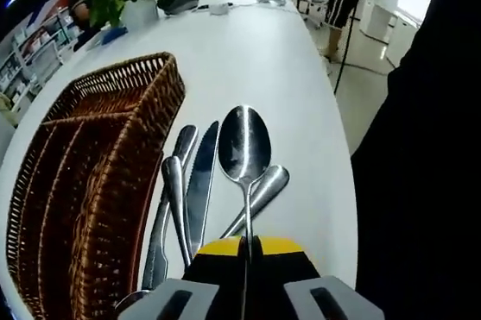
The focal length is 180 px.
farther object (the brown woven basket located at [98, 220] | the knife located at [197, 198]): the knife
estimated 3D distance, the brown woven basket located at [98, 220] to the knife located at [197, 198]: 8 cm
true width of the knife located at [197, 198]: 2 cm
